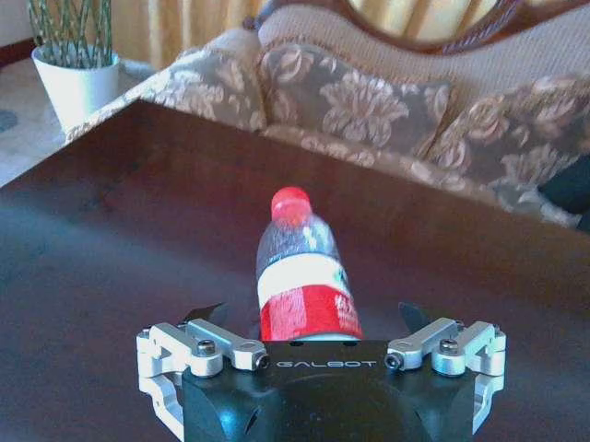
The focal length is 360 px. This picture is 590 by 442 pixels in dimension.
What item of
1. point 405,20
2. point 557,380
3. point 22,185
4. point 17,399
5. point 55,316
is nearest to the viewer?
point 17,399

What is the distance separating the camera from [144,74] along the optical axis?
7.481 ft

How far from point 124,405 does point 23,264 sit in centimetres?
13.6

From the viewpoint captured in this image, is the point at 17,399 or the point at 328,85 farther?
the point at 328,85

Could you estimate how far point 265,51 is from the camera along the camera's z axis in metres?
1.278

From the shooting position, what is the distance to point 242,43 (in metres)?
1.358

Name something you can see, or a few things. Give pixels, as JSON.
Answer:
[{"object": "clear plastic bottle", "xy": [299, 275]}]

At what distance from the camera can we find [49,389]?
20.8 cm

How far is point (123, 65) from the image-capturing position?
2.261 m

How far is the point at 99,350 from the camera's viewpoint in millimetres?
229

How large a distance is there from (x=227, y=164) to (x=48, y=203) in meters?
0.171

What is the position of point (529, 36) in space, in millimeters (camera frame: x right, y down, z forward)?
(826, -672, 1279)

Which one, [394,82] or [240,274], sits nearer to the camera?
[240,274]

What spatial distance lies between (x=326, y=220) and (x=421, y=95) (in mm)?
1103

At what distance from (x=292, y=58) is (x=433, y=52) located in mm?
566

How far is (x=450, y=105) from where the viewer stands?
130.2 centimetres

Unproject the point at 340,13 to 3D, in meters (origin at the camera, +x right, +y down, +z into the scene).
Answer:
(0.166, -0.800, 1.360)

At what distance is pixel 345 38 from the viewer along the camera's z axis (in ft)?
4.453
